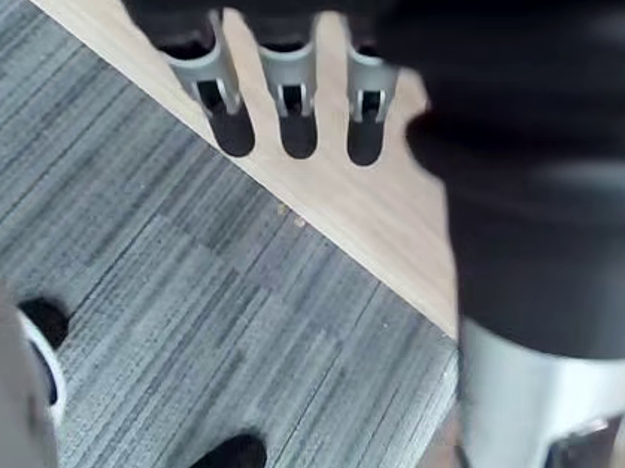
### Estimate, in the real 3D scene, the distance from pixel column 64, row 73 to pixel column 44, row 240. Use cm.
approx. 19.6 centimeters

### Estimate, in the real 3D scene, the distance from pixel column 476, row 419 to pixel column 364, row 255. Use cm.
approx. 56.7 centimeters

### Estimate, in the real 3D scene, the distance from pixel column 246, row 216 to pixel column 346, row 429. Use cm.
approx. 33.3 centimeters

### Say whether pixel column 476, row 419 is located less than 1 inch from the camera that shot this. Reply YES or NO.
NO

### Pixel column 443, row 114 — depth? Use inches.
approx. 2.5 inches

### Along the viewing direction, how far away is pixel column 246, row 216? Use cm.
approx. 61.0 centimeters

